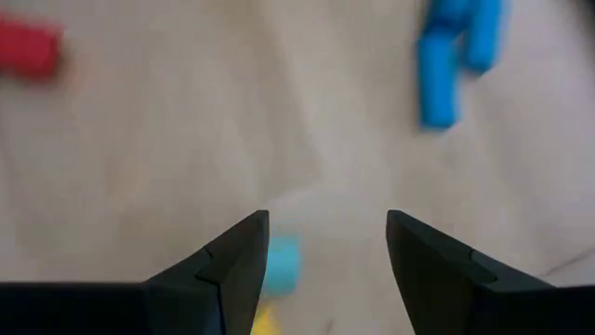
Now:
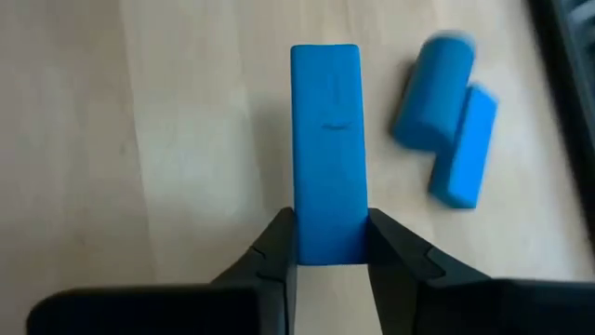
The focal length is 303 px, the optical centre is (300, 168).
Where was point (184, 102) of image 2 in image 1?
[298, 40]
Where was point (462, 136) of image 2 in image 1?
[473, 21]
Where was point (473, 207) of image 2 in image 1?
[490, 65]
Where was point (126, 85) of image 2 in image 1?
[270, 37]
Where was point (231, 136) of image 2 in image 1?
[326, 52]
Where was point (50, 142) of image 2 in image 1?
[247, 70]
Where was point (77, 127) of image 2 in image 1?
[255, 61]
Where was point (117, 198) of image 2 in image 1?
[281, 91]
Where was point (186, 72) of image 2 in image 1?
[295, 24]
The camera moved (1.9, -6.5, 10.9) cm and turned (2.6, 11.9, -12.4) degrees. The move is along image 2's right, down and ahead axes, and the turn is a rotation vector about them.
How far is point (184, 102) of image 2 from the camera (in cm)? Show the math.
In image 1: (298, 40)
Lens distortion: small
Corrected for the turn = (298, 40) rotated by (-2.6, -11.9, 12.4) degrees = (261, 50)
Parallax in x = 261 - 184 = 77 px
Pixels from centre = 261 - 300 = -39 px
Depth = (focal length × move right - pixels from centre × move ahead) / parallax = (303 × 1.9 - (-39) × 10.9) / 77 = (575.7 - (-425.1)) / 77 = 1000.8 / 77 = 13.0 cm
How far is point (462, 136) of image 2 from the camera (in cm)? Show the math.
In image 1: (473, 21)
Lens distortion: small
Corrected for the turn = (473, 21) rotated by (-2.6, -11.9, 12.4) degrees = (418, 80)
Parallax in y = 80 - 136 = -56 px
Pixels from centre = 80 - 168 = -88 px
Depth = (focal length × move down - pixels from centre × move ahead) / parallax = (303 × (-6.5) - (-88) × 10.9) / (-56) = (-1969.5 - (-959.2)) / (-56) = -1010.3 / (-56) = 18.0 cm
